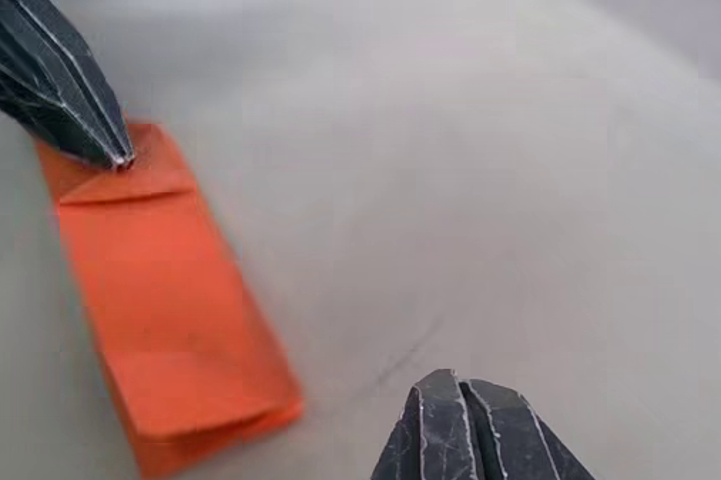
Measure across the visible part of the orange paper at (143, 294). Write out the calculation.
Actual span ≈ 3.6 cm
Edges: (89, 315), (233, 260)
Span in pixels = √((233 − 89)² + (315 − 260)²) = 154 px
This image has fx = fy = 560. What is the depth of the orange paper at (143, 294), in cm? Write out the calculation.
Depth = focal length × actual span / span in pixels = 560 × 3.6 / 154 = 13.1 cm
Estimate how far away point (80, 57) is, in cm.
15.1
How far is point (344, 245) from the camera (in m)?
0.16
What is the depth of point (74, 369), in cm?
12.7
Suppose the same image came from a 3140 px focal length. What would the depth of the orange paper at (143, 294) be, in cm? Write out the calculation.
Depth = focal length × actual span / span in pixels = 3140 × 3.6 / 154 = 73.4 cm
